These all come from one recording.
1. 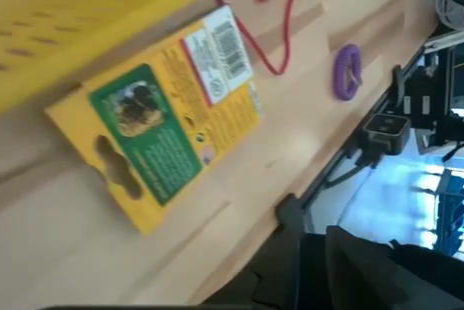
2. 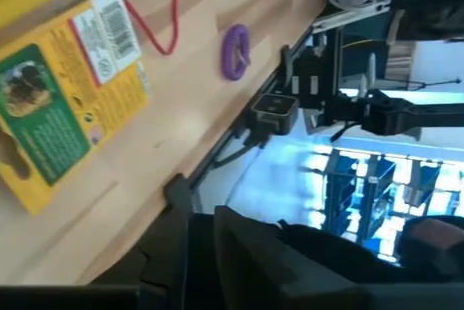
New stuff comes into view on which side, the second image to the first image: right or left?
Left

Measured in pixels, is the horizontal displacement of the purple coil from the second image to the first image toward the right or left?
Right

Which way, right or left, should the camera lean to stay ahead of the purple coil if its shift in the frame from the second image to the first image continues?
Right

